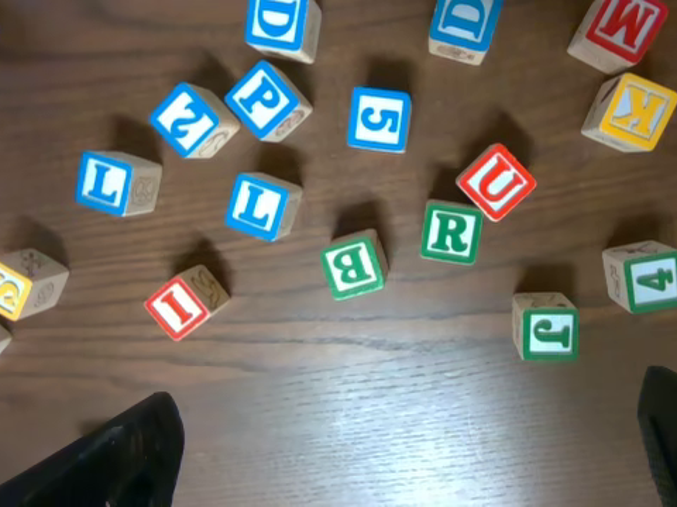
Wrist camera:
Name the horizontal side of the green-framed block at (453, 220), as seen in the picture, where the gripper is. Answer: left
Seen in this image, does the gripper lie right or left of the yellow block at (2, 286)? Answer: right
